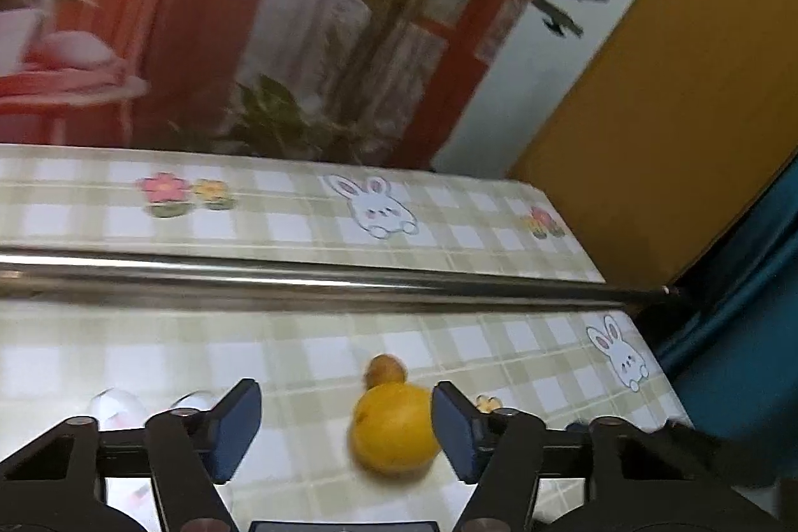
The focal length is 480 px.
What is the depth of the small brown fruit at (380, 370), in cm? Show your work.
True span ~ 2.6 cm
Opposite edges: (364, 374), (404, 366)
Apparent span = sqrt((404 - 364)**2 + (374 - 366)**2) = 41 px
Distance from the camera = focal length * true span / apparent span = 480 * 2.6 / 41 = 30.4 cm
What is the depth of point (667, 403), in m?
0.417
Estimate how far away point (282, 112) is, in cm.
59.1
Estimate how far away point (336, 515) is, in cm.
23.7
